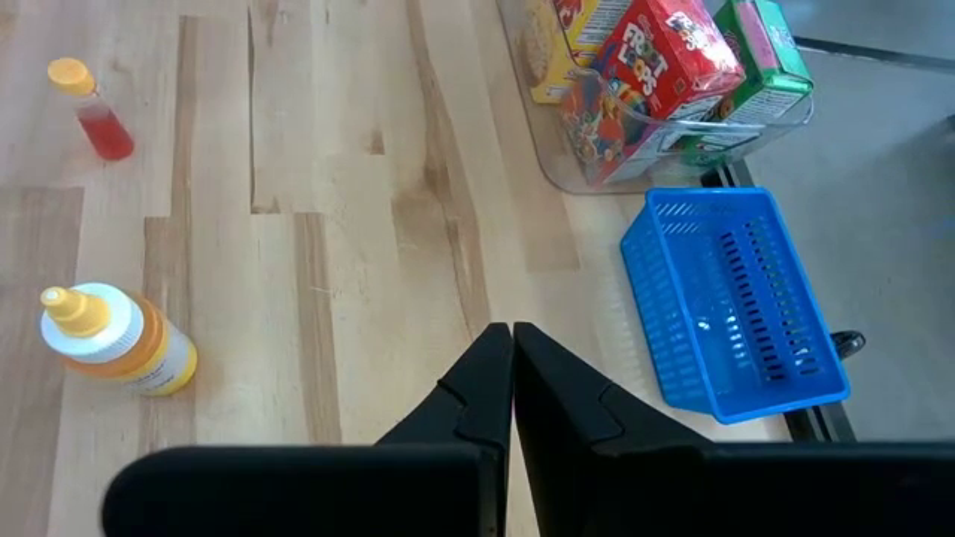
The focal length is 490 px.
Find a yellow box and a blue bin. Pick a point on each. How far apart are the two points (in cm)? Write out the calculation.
Yellow box: at (569, 29), depth ≈ 33.9 cm
Blue bin: at (748, 366), depth ≈ 36.3 cm
Offset across the image ≈ 27.8 cm
Depth offset = 36.3 - 33.9 = 2.4 cm
Total distance = sqrt(offset across the image^2 + depth offset^2) = sqrt(27.8^2 + 2.4^2) = 27.9 cm
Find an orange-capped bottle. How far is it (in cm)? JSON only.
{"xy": [111, 333], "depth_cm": 17.5}
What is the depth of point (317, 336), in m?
0.29
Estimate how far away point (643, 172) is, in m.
0.37
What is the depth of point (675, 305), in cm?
30.9
